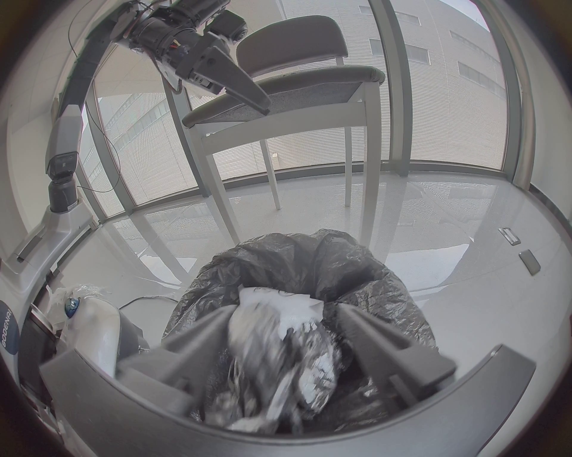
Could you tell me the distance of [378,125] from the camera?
0.205 metres

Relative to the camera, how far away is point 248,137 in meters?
0.247

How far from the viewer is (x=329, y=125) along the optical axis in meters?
0.211

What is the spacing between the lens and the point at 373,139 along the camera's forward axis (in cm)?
22.3

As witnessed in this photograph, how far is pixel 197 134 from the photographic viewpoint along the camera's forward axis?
261mm

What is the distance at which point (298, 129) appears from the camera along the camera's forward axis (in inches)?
8.81

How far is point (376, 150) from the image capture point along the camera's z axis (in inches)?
9.25

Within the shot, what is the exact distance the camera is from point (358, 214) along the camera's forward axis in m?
0.739

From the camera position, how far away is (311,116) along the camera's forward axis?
0.685 feet

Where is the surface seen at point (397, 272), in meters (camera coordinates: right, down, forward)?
(0.366, 0.139, 0.424)
